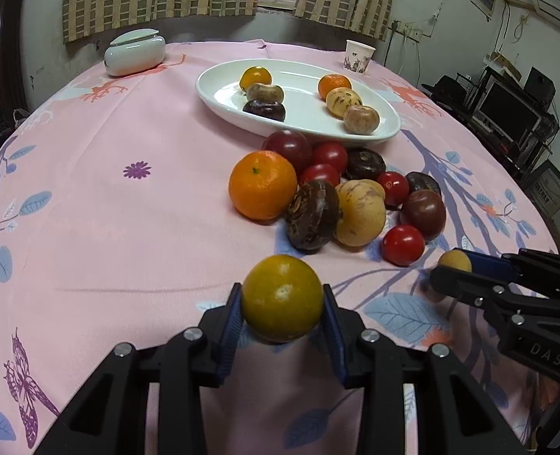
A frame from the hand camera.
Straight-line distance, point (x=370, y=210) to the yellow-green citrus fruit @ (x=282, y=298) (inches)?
Approximately 3.0 in.
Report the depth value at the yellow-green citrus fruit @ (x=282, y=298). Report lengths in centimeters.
About 9.4 cm from the camera.
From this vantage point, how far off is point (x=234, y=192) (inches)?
Roughly 5.7 in from the viewpoint.
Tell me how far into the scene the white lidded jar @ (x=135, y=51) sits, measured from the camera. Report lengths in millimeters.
Close to 304 mm.
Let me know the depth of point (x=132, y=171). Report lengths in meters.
0.170 m from the camera.
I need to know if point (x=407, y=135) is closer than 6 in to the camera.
no
